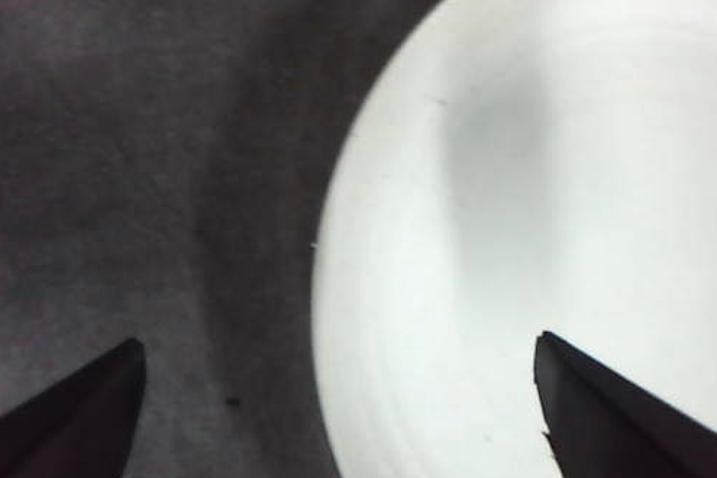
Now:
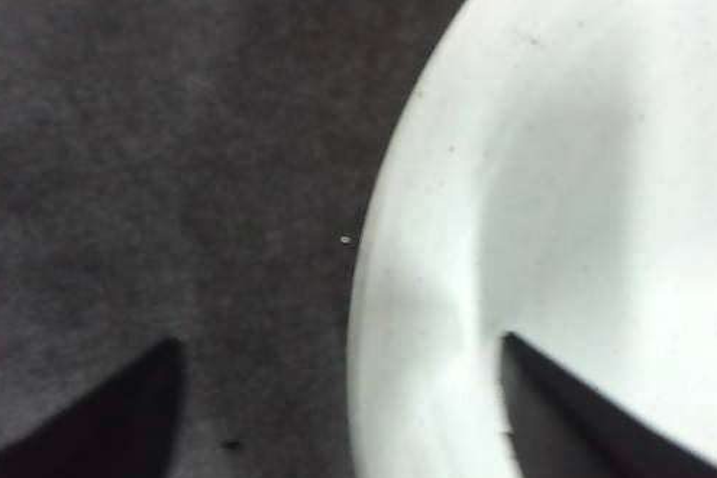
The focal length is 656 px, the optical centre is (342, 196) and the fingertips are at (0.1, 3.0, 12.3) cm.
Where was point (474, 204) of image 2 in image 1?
[406, 218]
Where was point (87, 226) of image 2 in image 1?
[129, 237]
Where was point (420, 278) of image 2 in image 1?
[367, 273]
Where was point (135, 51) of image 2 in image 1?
[164, 113]
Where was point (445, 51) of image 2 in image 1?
[372, 106]
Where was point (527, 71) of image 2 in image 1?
[437, 123]
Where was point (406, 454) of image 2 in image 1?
[361, 406]
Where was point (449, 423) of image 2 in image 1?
[392, 377]
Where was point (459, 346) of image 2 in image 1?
[402, 324]
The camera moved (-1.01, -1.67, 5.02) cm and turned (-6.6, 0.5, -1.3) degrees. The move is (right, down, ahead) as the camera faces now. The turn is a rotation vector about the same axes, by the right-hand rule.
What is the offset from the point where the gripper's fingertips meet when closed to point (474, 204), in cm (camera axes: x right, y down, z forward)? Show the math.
Same point in image 1: (406, 218)
Lens distortion: small
Corrected for the turn = (406, 218) rotated by (6.6, -0.5, 1.3) degrees = (401, 144)
Parallax in x = 401 - 474 = -73 px
Pixels from centre = 401 - 342 = 59 px
Depth = (focal length * move right - pixels from centre * move ahead) / parallax = (656 * (-1.01) - 59 * 5.02) / (-73) = (-662.56 - 296.18) / (-73) = -958.74 / (-73) = 13.1 cm
Right of the camera = (x - centre x) * depth / focal length = (474 - 342) * 13.1 / 656 = 2.6 cm
Down from the camera = (y - centre y) * depth / focal length = (204 - 196) * 13.1 / 656 = 0.2 cm
Offset = (right, down, depth) - fingertips = (2.6, 0.2, 13.1) - (0.1, 3.0, 12.3) = (2.5, -2.8, 0.8) cm
Between the fingers? no
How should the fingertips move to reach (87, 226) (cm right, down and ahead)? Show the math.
Same point in image 1: (129, 237)
Lens distortion: small
Corrected for the turn = (129, 237) rotated by (6.6, -0.5, 1.3) degrees = (123, 156)
Parallax in y = 156 - 226 = -70 px
Pixels from centre = 156 - 196 = -40 px
Depth = (focal length * move down - pixels from centre * move ahead) / parallax = (656 * (-1.67) - (-40) * 5.02) / (-70) = (-1095.52 - (-200.8)) / (-70) = -894.72 / (-70) = 12.8 cm
Right of the camera = (x - centre x) * depth / focal length = (87 - 342) * 12.8 / 656 = -5.0 cm
Down from the camera = (y - centre y) * depth / focal length = (226 - 196) * 12.8 / 656 = 0.6 cm
Offset = (right, down, depth) - fingertips = (-5.0, 0.6, 12.8) - (0.1, 3.0, 12.3) = (-5.1, -2.4, 0.5) cm
Between the fingers? no
